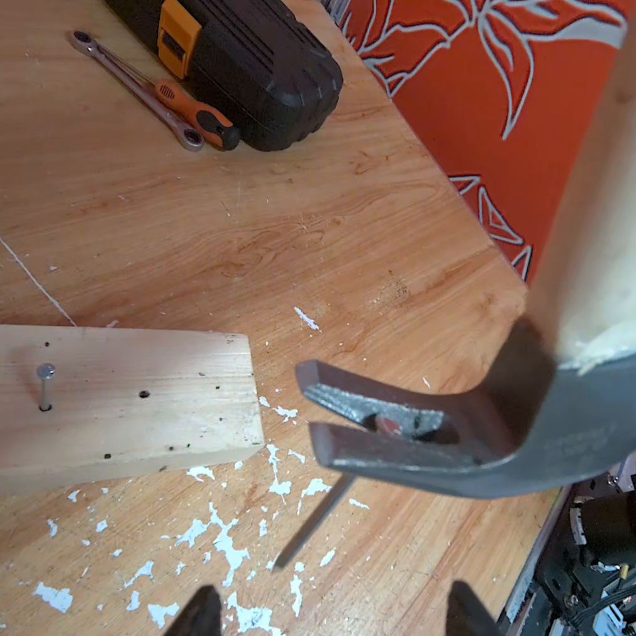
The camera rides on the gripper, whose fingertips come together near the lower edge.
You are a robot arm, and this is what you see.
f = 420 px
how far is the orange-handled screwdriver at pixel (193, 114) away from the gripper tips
43.5 cm
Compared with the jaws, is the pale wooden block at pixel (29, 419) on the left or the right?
left
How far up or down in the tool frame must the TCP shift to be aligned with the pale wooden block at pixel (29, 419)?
3.3 cm down
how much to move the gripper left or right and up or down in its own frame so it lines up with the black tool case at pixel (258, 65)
7.2 cm to the left and 14.5 cm up
